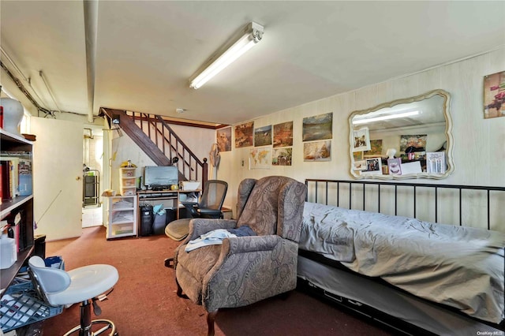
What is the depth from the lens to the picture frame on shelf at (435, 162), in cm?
217.2
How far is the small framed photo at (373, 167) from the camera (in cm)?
263.5
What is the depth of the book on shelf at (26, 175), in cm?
170.8
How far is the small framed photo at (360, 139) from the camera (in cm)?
276.9
